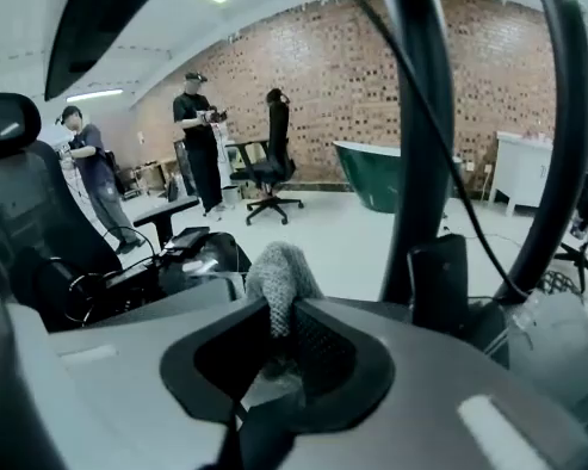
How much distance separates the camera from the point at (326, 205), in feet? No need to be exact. ~7 feet
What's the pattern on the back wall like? It has a brick pattern, with darker bricks scattered among lighter ones.
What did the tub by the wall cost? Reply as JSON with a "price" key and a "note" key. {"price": null, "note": "can't tell the price from the photo"}
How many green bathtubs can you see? There is one green bathtub.
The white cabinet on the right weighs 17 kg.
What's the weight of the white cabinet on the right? The white cabinet on the right weighs 17 kg.
